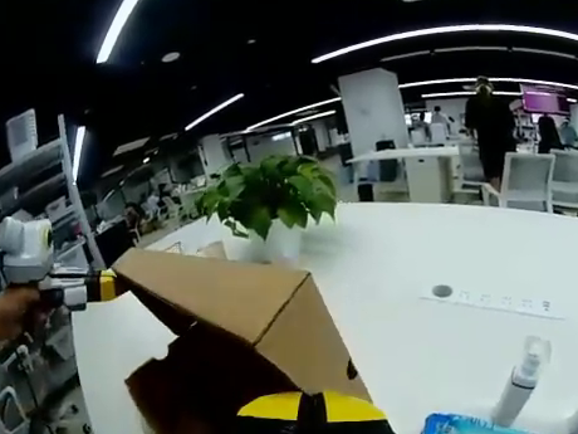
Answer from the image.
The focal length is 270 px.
**Estimate the camera's range to point 215,233. Reply in plain English.**
It's roughly 1.29 m from the lens.

**Estimate the camera's range to point 431,279. Reply in plain English.**
It's roughly 0.47 m from the lens.

**Estimate the camera's range to the small spray bottle located at 520,380. Reply in plain English.**
It's roughly 0.13 m from the lens.

**Estimate the camera's range to point 395,108. Reply in plain English.**
It's roughly 5.02 m from the lens.

